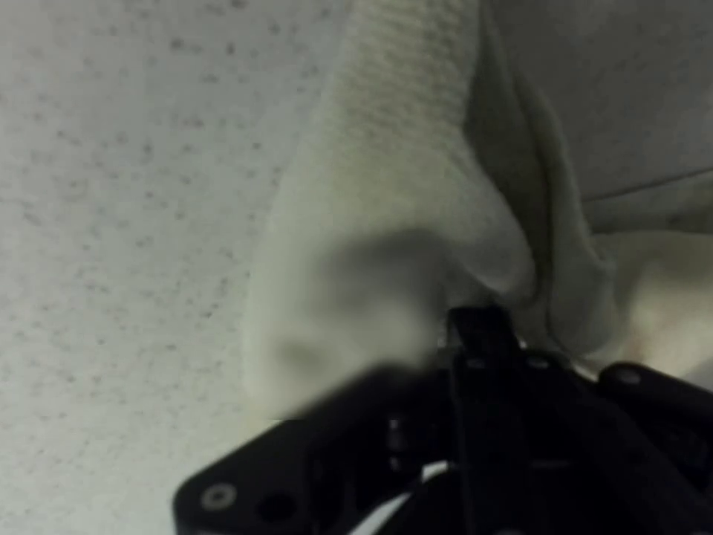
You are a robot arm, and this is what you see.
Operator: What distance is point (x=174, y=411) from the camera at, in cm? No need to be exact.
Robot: 18cm
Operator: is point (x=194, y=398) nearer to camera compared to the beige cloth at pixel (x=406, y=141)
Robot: Nope
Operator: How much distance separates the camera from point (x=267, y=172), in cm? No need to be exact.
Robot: 12cm
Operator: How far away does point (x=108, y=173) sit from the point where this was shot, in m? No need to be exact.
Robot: 0.11m
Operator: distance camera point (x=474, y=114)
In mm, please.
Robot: 122mm
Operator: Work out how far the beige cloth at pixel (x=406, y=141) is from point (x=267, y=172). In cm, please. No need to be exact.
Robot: 3cm
